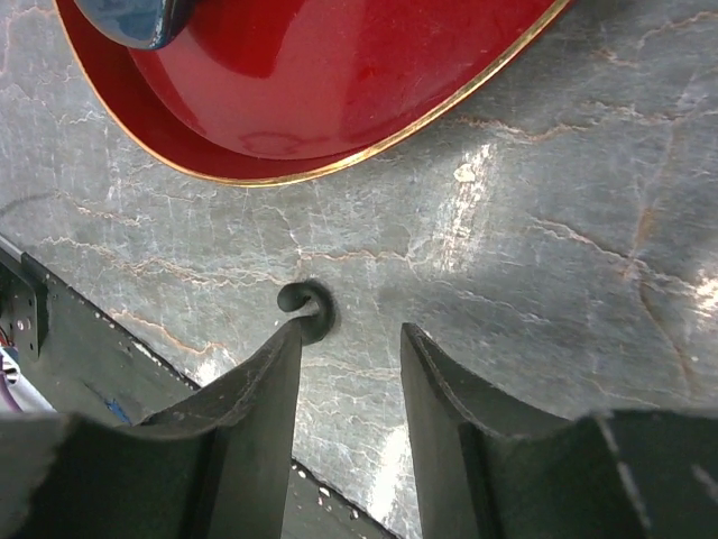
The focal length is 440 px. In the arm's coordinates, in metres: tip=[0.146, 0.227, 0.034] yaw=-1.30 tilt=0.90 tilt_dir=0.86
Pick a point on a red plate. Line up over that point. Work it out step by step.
Red plate: at (270, 92)
Going straight down, the gripper lands at: (388, 316)
Offset right in the image ~ -0.051 m
Offset up in the image ~ 0.088 m
Image right, in the arm's axes = (cos(yaw), sin(yaw)) = (cos(-1.30), sin(-1.30)) = (0.267, -0.964)
Image up, in the arm's axes = (-sin(yaw), cos(yaw)) = (0.964, 0.267)
Move = offset right * image right + offset up * image up = -0.051 * (0.267, -0.964) + 0.088 * (0.964, 0.267) = (0.071, 0.073) m
New position = tip + move = (0.146, 0.227) + (0.071, 0.073) = (0.217, 0.300) m
Distance to move = sqrt(0.071**2 + 0.073**2) = 0.102 m
Lined up before moving (within 0.02 m)? 0.102 >= 0.02, so no
